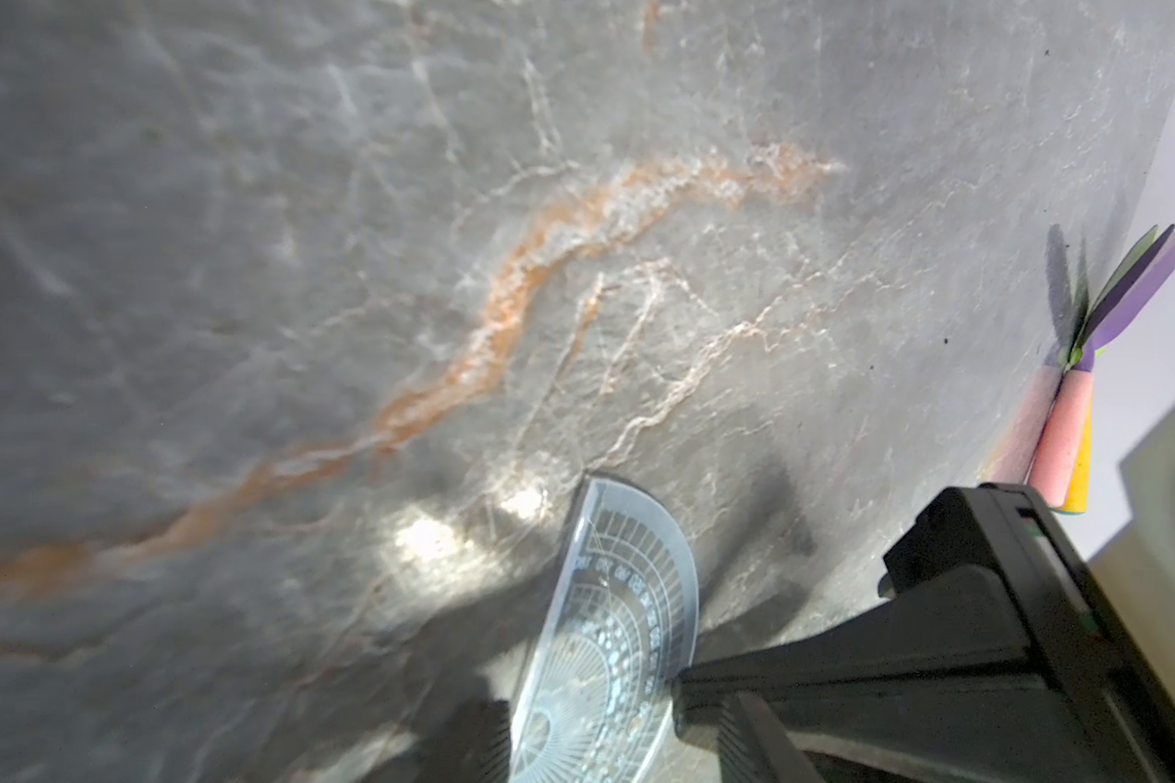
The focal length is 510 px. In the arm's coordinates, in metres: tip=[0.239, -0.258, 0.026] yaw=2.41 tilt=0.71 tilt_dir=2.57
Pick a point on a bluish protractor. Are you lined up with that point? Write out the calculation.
Bluish protractor: at (601, 681)
Spot straight below the gripper: (555, 674)
Gap right in the picture ≈ 0.012 m
Gap up in the picture ≈ -0.009 m
Picture right, in the arm's axes = (cos(yaw), sin(yaw)) = (cos(2.41), sin(2.41)) = (-0.744, 0.668)
Picture up, in the arm's axes = (-sin(yaw), cos(yaw)) = (-0.668, -0.744)
Move = gap right · picture right + gap up · picture up = 0.012 · (-0.744, 0.668) + (-0.009) · (-0.668, -0.744) = (-0.003, 0.015) m
New position = tip + move = (0.239, -0.258) + (-0.003, 0.015) = (0.236, -0.243) m
Distance to move = √((-0.003)² + 0.015²) = 0.015 m
Lined up (within 0.02 m)? 0.015 < 0.02, so yes
